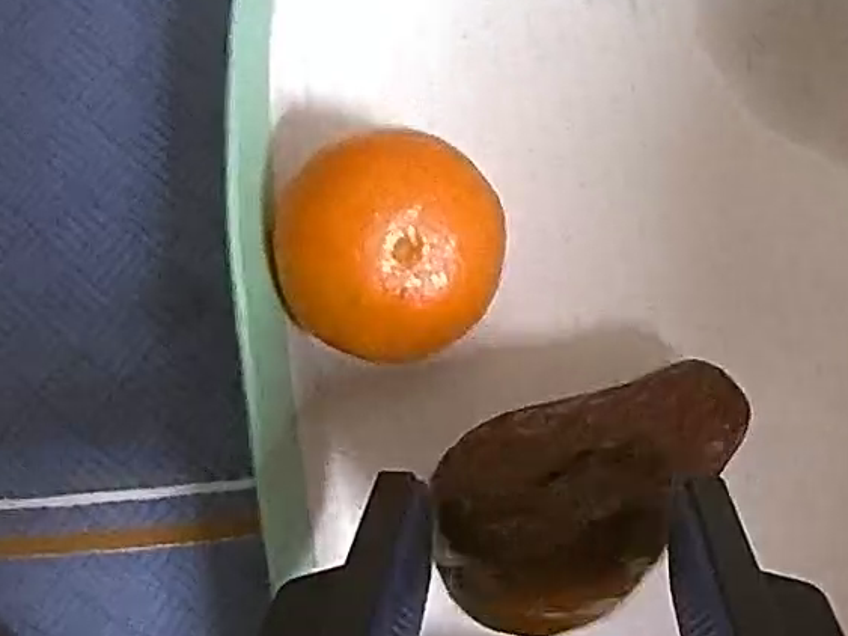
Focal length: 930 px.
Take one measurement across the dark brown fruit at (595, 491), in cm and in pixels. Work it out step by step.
Physical size ≈ 3.0 cm
Opposite edges: (568, 398), (626, 596)
Apparent size = √((626 − 568)² + (596 − 398)²) = 206 px
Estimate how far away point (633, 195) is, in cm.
16.6
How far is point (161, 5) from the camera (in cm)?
16.2
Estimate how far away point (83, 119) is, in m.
0.156
